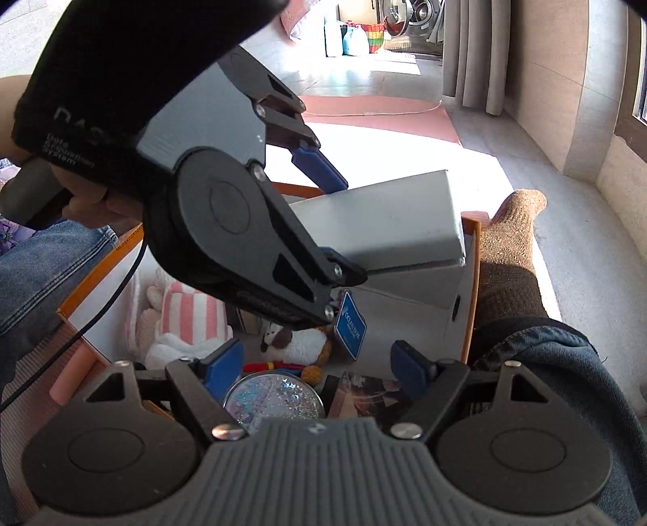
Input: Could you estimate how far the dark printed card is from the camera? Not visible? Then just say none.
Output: Roughly 183 millimeters
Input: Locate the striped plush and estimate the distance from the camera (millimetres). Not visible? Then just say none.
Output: (191, 316), 201 millimeters
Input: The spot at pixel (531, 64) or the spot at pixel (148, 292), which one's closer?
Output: The spot at pixel (148, 292)
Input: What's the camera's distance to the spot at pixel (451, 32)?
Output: Roughly 664 millimeters
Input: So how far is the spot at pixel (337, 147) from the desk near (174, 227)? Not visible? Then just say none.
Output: none
